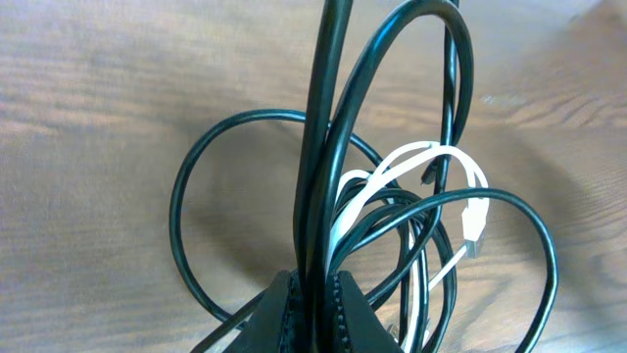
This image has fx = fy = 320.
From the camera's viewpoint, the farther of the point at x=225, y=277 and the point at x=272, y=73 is the point at x=272, y=73.
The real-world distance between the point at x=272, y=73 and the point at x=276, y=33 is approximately 5.7 centimeters.
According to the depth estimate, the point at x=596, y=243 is 39.7 centimeters from the camera.
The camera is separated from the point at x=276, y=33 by 35.9 centimeters.
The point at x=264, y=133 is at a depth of 30.5 centimeters.
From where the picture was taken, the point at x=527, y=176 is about 40.4 centimeters away.
